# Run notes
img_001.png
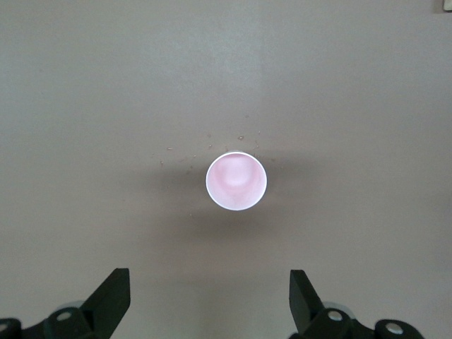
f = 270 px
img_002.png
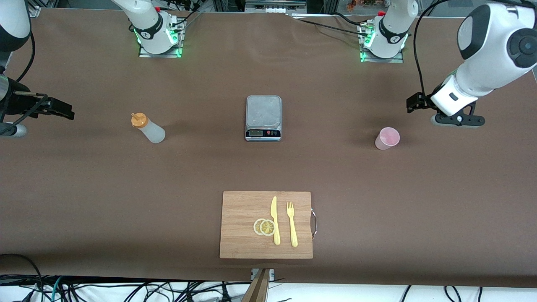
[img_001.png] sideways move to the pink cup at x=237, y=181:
right 2.4 cm
